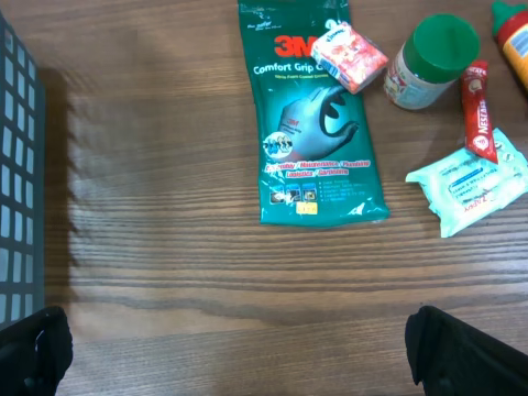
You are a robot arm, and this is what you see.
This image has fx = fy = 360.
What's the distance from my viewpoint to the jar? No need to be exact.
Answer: Its depth is about 35 centimetres.
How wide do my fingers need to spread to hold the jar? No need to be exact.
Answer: That'd be about 6 centimetres.
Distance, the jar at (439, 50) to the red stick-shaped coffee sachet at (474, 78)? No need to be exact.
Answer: Around 10 centimetres, point to point.
